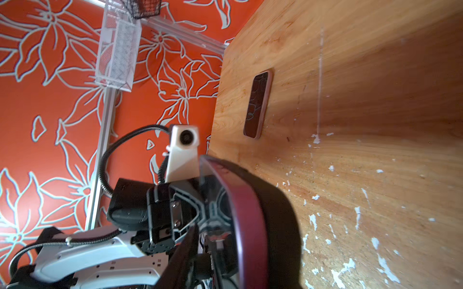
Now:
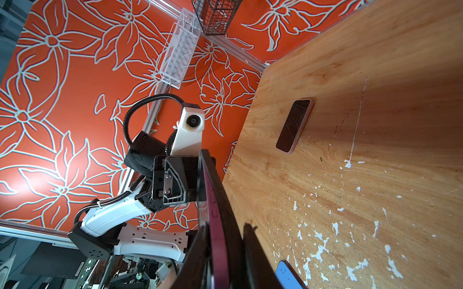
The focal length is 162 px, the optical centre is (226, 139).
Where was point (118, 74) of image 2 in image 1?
[52, 89]
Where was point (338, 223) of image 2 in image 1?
[315, 215]
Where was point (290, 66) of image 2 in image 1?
[246, 39]
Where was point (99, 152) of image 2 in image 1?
[51, 183]
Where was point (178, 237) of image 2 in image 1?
[156, 259]
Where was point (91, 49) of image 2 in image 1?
[7, 64]
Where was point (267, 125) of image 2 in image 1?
[234, 111]
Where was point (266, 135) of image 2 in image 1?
[235, 123]
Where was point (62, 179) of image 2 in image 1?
[12, 225]
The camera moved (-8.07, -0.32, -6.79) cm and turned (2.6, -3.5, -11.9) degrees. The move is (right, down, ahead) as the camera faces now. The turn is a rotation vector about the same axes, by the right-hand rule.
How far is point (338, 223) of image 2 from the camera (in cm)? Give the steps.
Same point in image 1: (315, 215)
Lens distortion: small, but non-square pixels can throw off triangulation
Estimated depth ~ 27.7 cm
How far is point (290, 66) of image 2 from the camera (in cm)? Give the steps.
Same point in image 1: (246, 39)
Lens distortion: small, but non-square pixels can throw off triangulation
Estimated depth ~ 61.7 cm
